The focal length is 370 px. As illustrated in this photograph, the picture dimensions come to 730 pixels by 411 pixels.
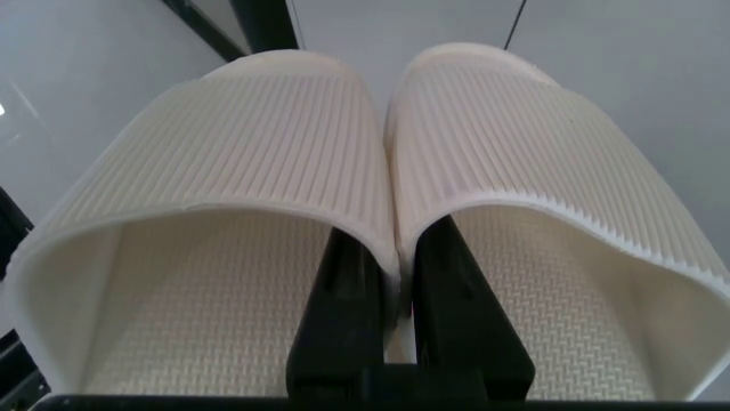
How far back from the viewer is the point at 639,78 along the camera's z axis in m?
0.45

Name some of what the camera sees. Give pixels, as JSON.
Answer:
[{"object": "white slippers", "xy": [275, 148]}]
